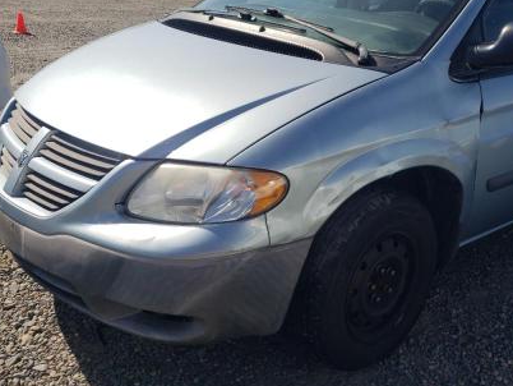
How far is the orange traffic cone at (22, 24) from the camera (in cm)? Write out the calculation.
Edge pixels: (19, 10), (27, 35)
True span: about 40.0 cm
Span in pixels = sqrt((27 - 19)^2 + (35 - 10)^2) = 26 px
Focal length: about 670 px
Depth = focal length * true span / span in pixels = 670 * 40.0 / 26 = 1030.8 cm
